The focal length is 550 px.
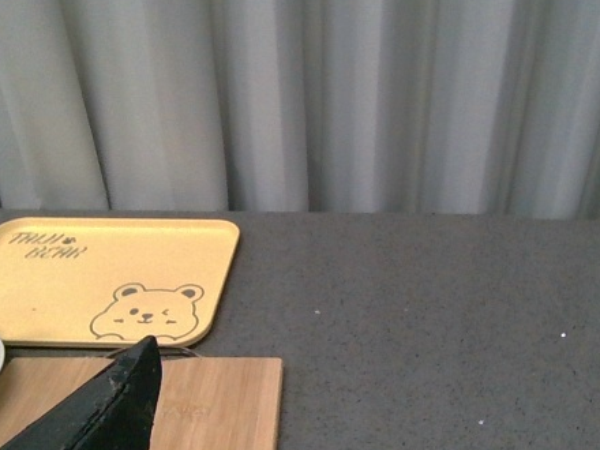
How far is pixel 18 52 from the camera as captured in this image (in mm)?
634

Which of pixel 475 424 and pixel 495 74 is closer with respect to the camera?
pixel 475 424

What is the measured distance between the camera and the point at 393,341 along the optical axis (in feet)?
1.674

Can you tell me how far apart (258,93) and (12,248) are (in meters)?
0.356

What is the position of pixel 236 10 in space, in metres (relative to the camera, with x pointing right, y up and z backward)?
(-0.073, 0.249, -0.634)

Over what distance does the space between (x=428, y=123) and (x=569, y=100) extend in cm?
17.3

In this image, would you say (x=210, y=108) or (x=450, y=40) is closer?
(x=450, y=40)

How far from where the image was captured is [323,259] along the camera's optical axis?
0.642 m

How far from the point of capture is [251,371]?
1.514 ft

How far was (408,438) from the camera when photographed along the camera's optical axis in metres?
0.414

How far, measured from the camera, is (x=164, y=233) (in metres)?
0.703

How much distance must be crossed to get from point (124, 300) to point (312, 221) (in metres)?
0.264

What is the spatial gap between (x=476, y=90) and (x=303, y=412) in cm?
43.7

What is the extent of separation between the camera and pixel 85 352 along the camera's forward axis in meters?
0.515

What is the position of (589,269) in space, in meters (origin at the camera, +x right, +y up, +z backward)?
(0.334, -0.051, -0.607)

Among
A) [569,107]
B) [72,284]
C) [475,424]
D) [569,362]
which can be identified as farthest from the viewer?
[569,107]

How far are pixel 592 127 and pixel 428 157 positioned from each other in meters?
0.206

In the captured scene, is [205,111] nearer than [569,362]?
No

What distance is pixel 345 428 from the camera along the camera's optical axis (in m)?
0.424

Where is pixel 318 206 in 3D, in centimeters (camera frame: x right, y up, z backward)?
(2.7, 2.6, -77.8)

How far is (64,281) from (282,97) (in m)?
0.330

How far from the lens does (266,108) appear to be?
679mm

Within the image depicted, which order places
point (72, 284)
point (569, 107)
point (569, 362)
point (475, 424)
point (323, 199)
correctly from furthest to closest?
1. point (323, 199)
2. point (569, 107)
3. point (72, 284)
4. point (569, 362)
5. point (475, 424)
